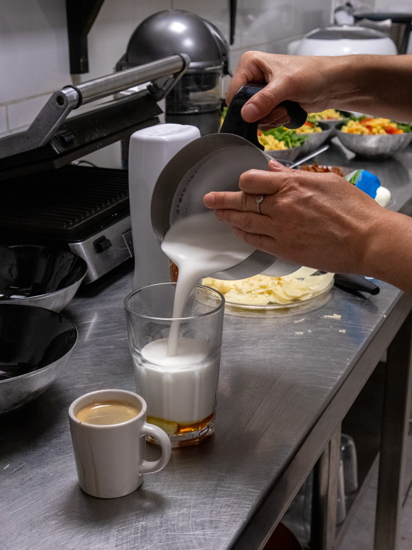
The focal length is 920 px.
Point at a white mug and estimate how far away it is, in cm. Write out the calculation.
Position in the image: (113, 448)
Opposite edges: (109, 389), (118, 496)
Apparent span = sqrt((118 - 109)^2 + (496 - 389)^2) = 107 px
Physical span: about 10.0 cm
Depth = focal length * physical span / apparent span = 920 * 10.0 / 107 = 86.0 cm
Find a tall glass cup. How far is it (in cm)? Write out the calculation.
Position in the image: (183, 371)
Opposite edges: (168, 282), (187, 444)
Apparent span = sqrt((187 - 168)^2 + (444 - 282)^2) = 163 px
Physical span: about 16.2 cm
Depth = focal length * physical span / apparent span = 920 * 16.2 / 163 = 91.4 cm
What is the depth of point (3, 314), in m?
0.983
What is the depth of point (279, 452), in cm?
91.7
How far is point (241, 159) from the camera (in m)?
0.982
